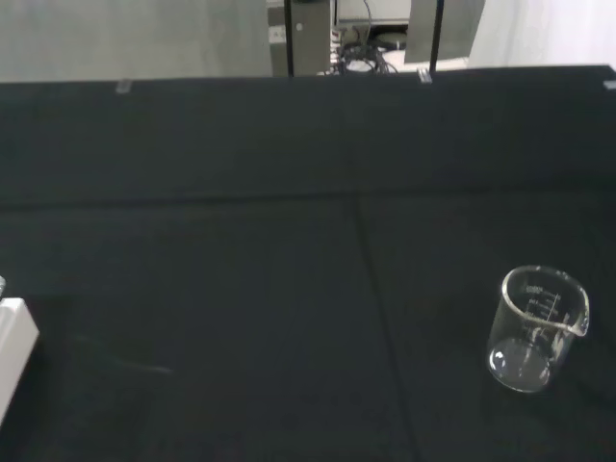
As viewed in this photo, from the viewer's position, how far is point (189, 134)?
893 mm

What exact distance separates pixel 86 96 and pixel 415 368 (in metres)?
0.720

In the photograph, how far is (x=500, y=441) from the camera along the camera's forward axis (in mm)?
512

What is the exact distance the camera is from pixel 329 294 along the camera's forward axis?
643 mm

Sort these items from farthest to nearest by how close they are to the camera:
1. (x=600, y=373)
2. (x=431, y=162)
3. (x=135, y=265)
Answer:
(x=431, y=162), (x=135, y=265), (x=600, y=373)

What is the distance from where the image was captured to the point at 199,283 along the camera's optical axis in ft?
2.153

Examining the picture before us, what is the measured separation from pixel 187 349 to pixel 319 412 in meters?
0.149

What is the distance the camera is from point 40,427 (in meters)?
0.525

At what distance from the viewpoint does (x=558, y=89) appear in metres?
0.983

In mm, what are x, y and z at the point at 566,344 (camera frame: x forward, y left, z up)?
(514, -222, -98)

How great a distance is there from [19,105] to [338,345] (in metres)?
0.697

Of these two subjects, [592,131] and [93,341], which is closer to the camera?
[93,341]

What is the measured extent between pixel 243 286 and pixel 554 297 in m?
0.317

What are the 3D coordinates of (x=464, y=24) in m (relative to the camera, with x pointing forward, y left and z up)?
(2.058, -0.533, 0.722)

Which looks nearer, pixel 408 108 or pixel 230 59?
pixel 408 108

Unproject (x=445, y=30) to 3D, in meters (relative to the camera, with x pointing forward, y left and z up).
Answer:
(2.057, -0.466, 0.702)

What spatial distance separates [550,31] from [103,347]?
142.8 cm

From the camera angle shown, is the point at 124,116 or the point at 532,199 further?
the point at 124,116

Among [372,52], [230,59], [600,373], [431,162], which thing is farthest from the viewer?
[372,52]

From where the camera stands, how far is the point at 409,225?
0.728m

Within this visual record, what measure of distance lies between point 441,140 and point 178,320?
478 millimetres

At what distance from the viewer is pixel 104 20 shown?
1.830m

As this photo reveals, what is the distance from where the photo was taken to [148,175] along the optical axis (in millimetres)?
813
